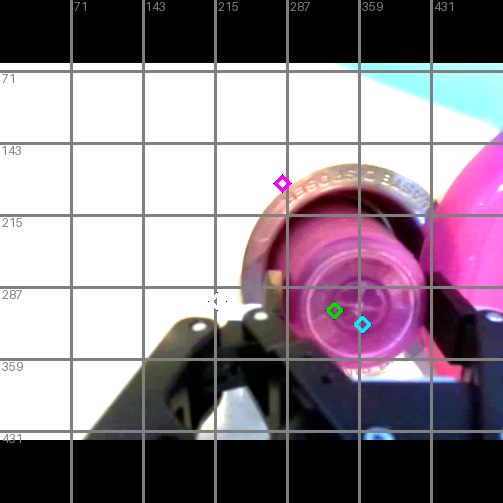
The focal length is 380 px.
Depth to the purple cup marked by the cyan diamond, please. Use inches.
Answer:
The distance between the lens and the purple cup marked by the cyan diamond is 5.8 inches.
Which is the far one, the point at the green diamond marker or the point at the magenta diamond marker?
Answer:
Between the point at the magenta diamond marker and the point at the green diamond marker, the one that lies farther from the camera is the point at the magenta diamond marker.
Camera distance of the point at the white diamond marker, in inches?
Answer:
Judging by eye, the point at the white diamond marker is 7.4 inches from the camera.
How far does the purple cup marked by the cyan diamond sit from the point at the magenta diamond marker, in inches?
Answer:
From the point at the magenta diamond marker to the purple cup marked by the cyan diamond it is 2.9 inches.
